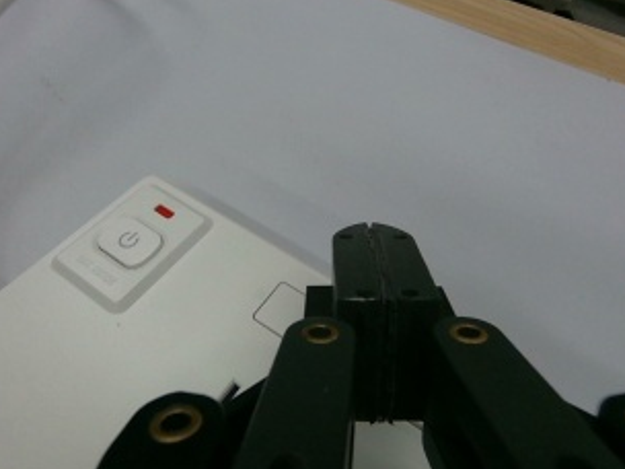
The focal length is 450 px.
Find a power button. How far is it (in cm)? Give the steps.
Location: (130, 241)
Opposite edges: (117, 259), (140, 225)
Apparent size = √((140 - 117)² + (259 - 225)²) = 41 px
Actual size ≈ 1.2 cm
Distance from the camera = focal length × actual size / apparent size = 450 × 1.2 / 41 = 13.2 cm
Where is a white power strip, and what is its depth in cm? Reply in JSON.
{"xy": [144, 315], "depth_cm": 11.7}
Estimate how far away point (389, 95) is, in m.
0.218
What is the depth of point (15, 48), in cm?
22.6
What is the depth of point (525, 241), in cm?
17.0
